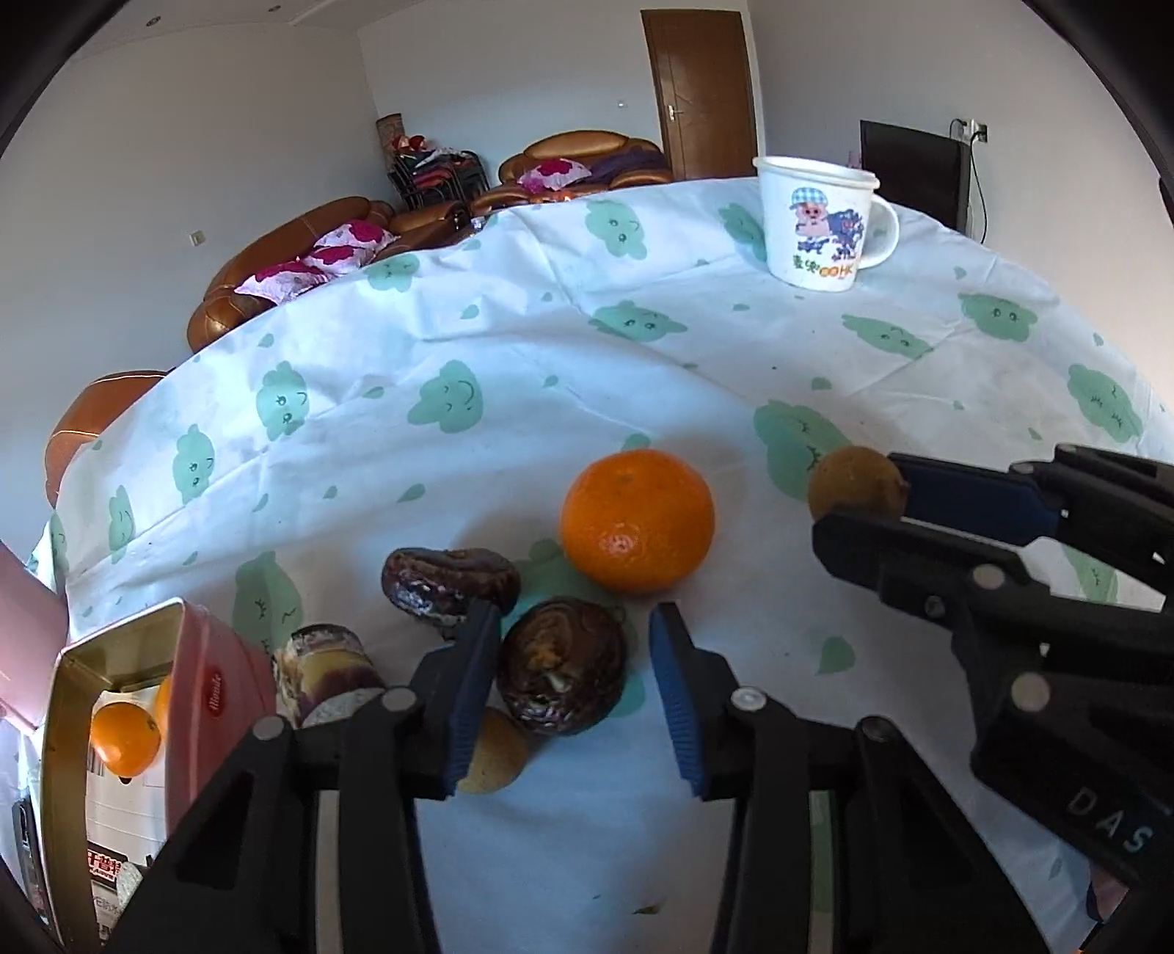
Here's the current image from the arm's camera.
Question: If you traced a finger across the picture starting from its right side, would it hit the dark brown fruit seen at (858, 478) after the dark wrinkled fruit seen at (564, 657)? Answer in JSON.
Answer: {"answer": "no"}

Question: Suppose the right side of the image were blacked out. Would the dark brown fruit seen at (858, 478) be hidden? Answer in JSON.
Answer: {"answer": "yes"}

